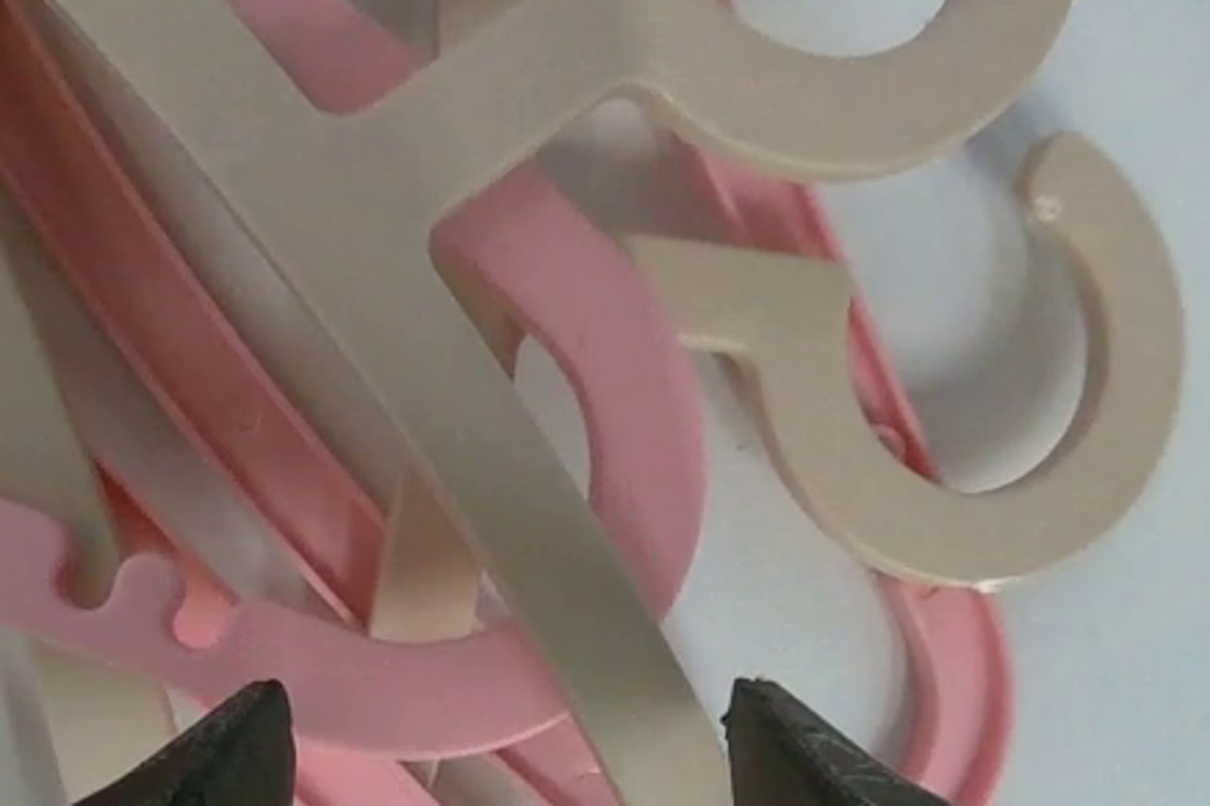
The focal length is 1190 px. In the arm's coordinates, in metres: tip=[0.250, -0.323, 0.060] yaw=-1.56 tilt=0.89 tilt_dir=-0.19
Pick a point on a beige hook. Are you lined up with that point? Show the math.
Beige hook: pixel (757, 306)
Where the gripper would land, going straight down: (490, 697)
Offset right in the picture: about 0.047 m
Offset up in the picture: about 0.057 m
Picture right, in the arm's axes = (cos(yaw), sin(yaw)) = (cos(-1.56), sin(-1.56)) = (0.011, -1.000)
Picture up, in the arm's axes = (-sin(yaw), cos(yaw)) = (1.000, 0.011)
Move = offset right * picture right + offset up * picture up = 0.047 * (0.011, -1.000) + 0.057 * (1.000, 0.011) = (0.058, -0.046) m
Target = tip + move = (0.250, -0.323) + (0.058, -0.046) = (0.308, -0.369) m
Length of the move = sqrt(0.058^2 + (-0.046)^2) = 0.074 m
Lined up (within 0.02 m)? 0.074 >= 0.02, so no
